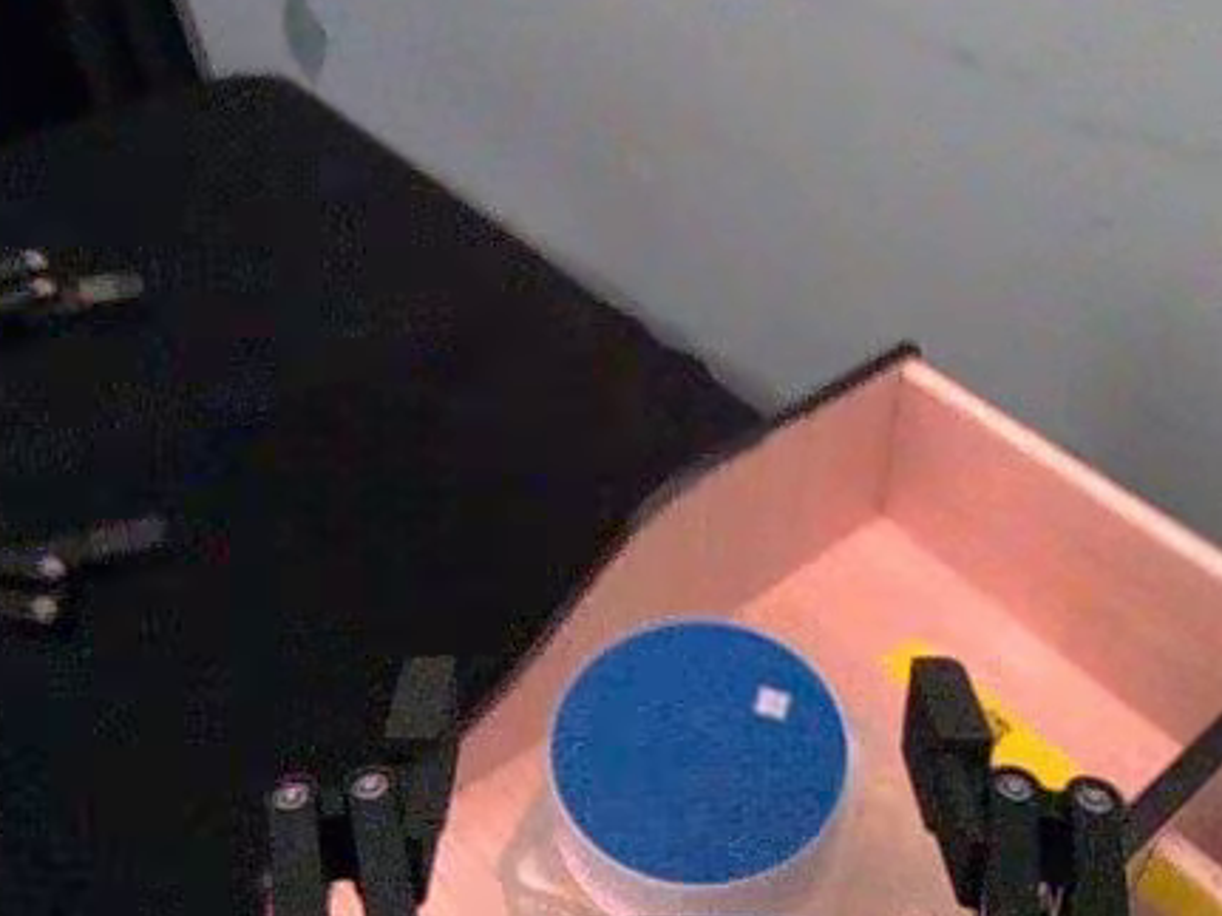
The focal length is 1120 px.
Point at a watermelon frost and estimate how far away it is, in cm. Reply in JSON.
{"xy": [696, 761], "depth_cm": 19.2}
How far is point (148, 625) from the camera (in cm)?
39.7
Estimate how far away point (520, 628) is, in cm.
39.0
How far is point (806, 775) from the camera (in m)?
0.19
